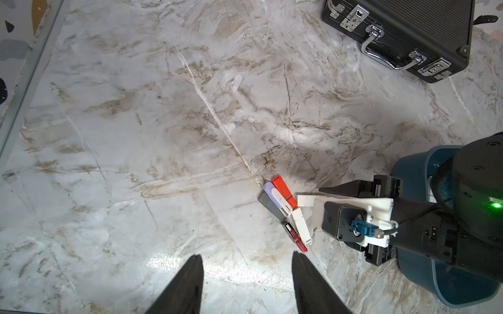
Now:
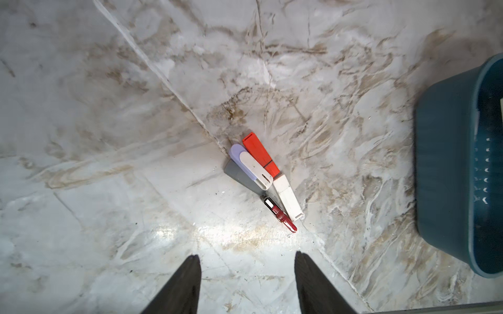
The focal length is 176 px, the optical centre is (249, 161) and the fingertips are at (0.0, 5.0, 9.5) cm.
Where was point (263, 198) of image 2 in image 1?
[284, 223]
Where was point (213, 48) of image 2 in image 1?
[259, 119]
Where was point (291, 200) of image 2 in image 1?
[303, 227]
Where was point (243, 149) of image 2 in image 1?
[273, 186]
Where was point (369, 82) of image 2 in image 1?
[359, 150]
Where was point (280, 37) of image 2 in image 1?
[301, 117]
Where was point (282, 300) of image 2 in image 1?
[291, 312]
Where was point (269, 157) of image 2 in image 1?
[290, 193]
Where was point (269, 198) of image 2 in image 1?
[289, 223]
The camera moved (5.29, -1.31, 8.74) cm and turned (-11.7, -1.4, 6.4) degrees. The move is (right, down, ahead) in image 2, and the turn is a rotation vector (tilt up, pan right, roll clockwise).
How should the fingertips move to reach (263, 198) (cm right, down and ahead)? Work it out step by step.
In image 1: (284, 223)
Lens distortion: small
Without the rotation = (284, 223) rotated by (11.7, 1.4, -6.4) degrees = (291, 181)
Disparity in x = 291 - 263 = 28 px
Pixels from centre = 291 - 249 = 42 px
Depth = (focal length * move right - pixels from centre * move ahead) / disparity = (176 * 5.29 - 42 * 8.74) / 28 = (931.04 - 367.08) / 28 = 563.96 / 28 = 20.1 cm
Right of the camera: about 1.7 cm
Down from the camera: about 3.9 cm
From the fingertips = (right, down, depth) - fingertips = (1.7, 3.9, 20.1) - (0.0, 5.0, 9.5) = (1.7, -1.1, 10.6) cm
Between the fingers? no
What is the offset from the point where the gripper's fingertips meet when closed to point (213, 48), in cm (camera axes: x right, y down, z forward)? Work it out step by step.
In image 1: (259, 119)
Lens distortion: small
Without the rotation = (259, 119) rotated by (11.7, 1.4, -6.4) degrees = (257, 77)
Disparity in x = 257 - 213 = 44 px
Pixels from centre = 257 - 249 = 8 px
Depth = (focal length * move right - pixels from centre * move ahead) / disparity = (176 * 5.29 - 8 * 8.74) / 44 = (931.04 - 69.92) / 44 = 861.12 / 44 = 19.6 cm
Right of the camera: about -4.0 cm
Down from the camera: about -11.8 cm
From the fingertips = (right, down, depth) - fingertips = (-4.0, -11.8, 19.6) - (0.0, 5.0, 9.5) = (-4.0, -16.8, 10.1) cm
Between the fingers? no
